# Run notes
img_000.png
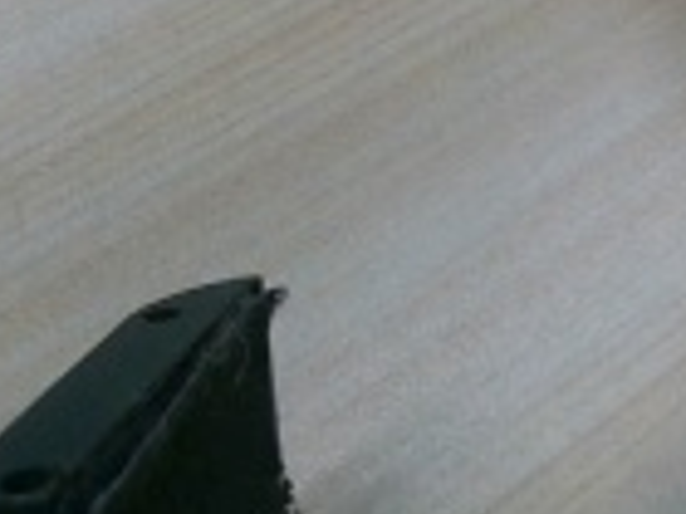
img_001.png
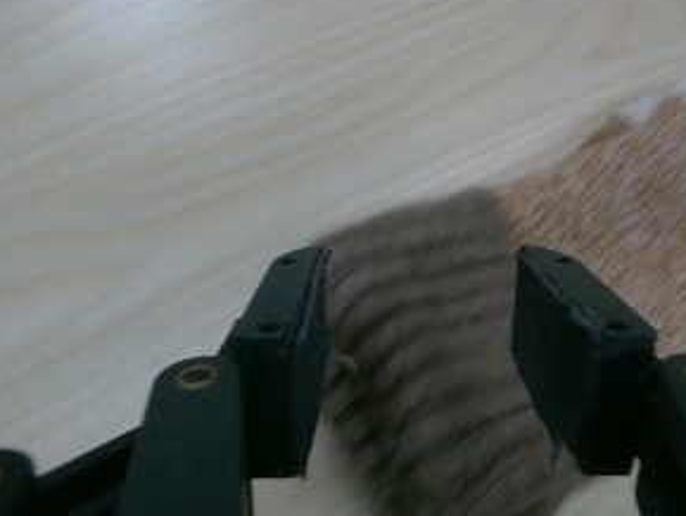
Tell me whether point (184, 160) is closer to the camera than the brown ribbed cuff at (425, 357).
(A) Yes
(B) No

(B) No

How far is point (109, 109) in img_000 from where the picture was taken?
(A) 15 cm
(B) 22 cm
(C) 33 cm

(A) 15 cm

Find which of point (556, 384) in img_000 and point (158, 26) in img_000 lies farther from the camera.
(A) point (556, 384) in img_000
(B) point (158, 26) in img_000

(B) point (158, 26) in img_000

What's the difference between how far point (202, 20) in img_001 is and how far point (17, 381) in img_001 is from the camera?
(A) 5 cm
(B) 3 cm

(A) 5 cm

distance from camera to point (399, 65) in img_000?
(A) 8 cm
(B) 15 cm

(B) 15 cm

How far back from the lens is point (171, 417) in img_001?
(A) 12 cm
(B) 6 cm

(B) 6 cm

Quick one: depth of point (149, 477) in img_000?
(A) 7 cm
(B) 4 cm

(A) 7 cm

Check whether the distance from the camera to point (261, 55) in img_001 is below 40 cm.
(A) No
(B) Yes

(B) Yes

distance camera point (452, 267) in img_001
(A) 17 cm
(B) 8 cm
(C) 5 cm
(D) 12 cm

(A) 17 cm

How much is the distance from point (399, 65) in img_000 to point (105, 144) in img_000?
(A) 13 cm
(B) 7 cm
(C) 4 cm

(C) 4 cm

